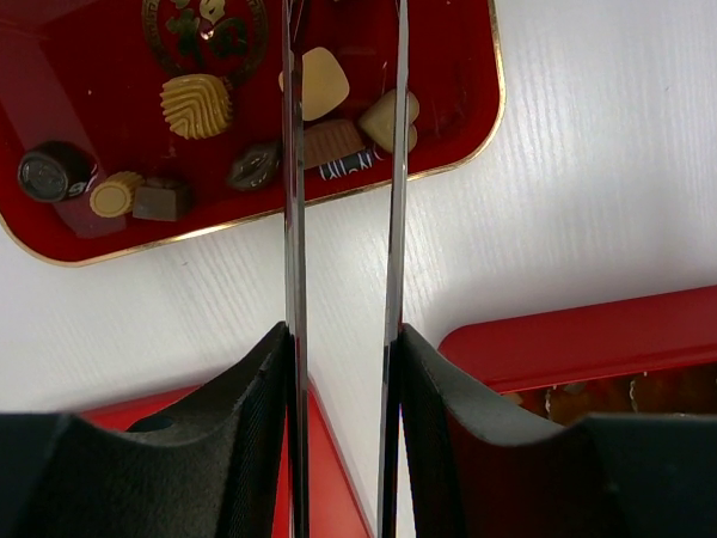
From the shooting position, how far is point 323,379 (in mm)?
277

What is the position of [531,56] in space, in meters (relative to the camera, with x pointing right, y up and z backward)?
(0.078, 0.096, -0.214)

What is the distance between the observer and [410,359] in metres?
0.112

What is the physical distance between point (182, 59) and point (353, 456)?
0.245 m

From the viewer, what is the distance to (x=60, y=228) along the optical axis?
0.234 metres

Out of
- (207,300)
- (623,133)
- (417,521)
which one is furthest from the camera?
(207,300)

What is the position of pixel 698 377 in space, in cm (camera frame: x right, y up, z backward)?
(17.6, -5.6, -24.1)

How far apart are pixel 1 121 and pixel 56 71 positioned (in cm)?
3.7

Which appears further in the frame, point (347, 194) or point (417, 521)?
point (347, 194)

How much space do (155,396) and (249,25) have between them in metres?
0.210

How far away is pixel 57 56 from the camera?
0.210 m

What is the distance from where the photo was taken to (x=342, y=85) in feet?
0.672

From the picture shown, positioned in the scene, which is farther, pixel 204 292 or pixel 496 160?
pixel 204 292

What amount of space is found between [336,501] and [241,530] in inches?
10.40

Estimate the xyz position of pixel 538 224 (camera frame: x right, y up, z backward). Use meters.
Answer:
(0.093, 0.023, -0.243)

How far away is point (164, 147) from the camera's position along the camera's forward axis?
224 mm

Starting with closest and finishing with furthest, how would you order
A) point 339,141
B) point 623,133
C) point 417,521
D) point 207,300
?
point 417,521 → point 339,141 → point 623,133 → point 207,300

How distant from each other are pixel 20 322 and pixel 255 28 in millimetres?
206

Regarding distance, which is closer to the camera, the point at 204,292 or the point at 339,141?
the point at 339,141

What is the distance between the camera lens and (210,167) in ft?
0.748

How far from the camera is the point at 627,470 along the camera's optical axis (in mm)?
32

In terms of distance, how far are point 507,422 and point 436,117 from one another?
0.177 metres

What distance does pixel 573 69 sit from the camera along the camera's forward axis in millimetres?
216
